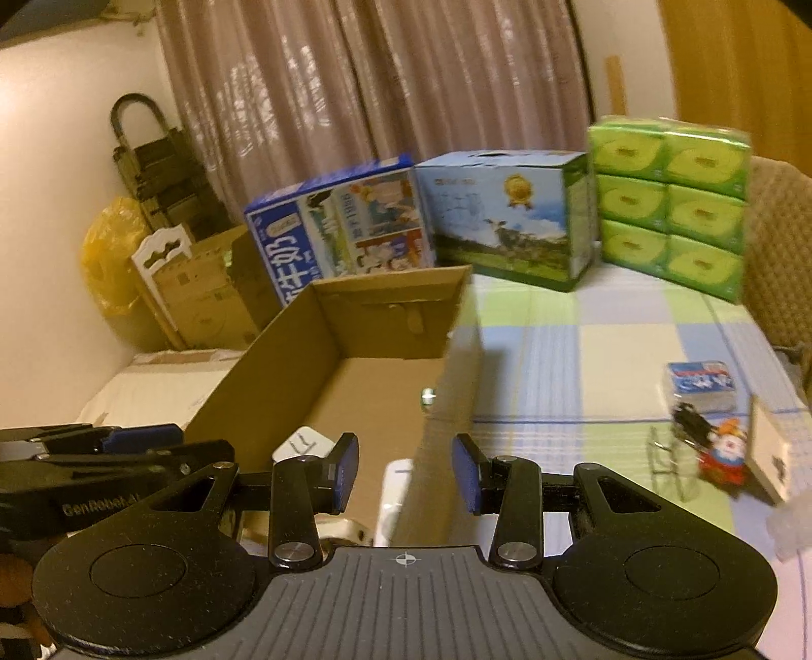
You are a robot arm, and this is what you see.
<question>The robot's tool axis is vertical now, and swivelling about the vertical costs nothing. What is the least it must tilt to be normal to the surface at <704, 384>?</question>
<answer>~4°.</answer>
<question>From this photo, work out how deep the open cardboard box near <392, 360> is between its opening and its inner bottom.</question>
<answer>~12.4 cm.</answer>
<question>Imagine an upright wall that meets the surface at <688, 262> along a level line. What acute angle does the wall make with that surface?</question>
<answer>~0°.</answer>
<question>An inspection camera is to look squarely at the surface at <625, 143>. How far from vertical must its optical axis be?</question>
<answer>~90°.</answer>
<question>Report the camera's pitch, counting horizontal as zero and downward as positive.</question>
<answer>~32°.</answer>
